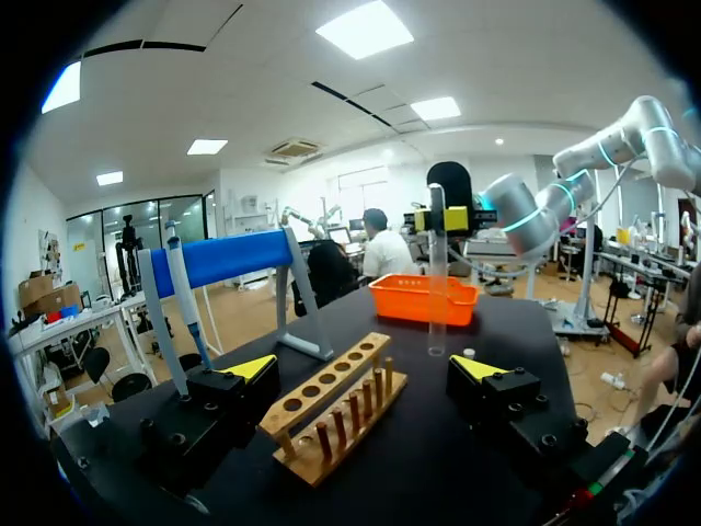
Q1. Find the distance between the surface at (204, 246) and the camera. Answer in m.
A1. 0.30

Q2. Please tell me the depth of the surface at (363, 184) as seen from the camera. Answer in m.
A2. 5.87

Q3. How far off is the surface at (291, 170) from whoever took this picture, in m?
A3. 4.90

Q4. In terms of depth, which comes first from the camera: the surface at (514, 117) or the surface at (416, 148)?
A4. surface at (514, 117)

